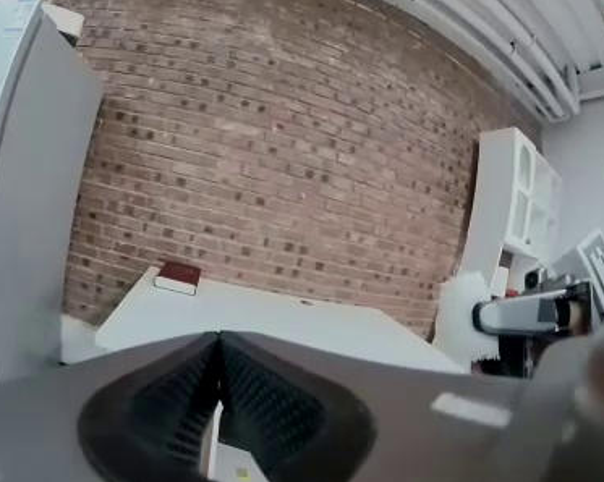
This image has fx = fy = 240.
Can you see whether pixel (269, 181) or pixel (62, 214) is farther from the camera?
Pixel (269, 181) lies farther out.
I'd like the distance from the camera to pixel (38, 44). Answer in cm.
25.5 centimetres, roughly.
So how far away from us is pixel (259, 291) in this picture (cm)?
It's about 114.2 centimetres away.
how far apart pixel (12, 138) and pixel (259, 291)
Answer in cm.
About 111.1 centimetres apart.
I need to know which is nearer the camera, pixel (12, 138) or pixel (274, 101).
It looks like pixel (12, 138) is nearer.
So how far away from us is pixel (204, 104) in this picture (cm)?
92.5 centimetres.
